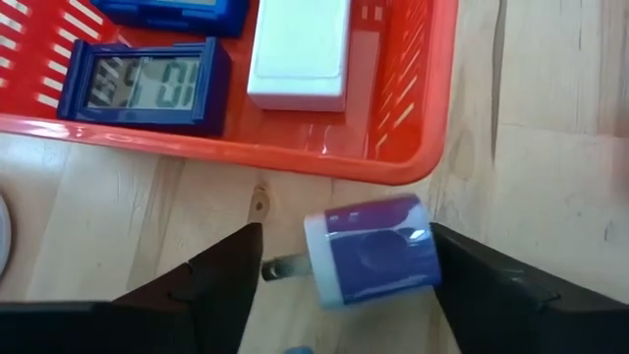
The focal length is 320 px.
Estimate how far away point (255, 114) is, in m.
0.128
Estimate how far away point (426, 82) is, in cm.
6.7
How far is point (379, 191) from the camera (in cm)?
11.8
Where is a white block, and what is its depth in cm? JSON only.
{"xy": [301, 49], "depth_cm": 11.2}
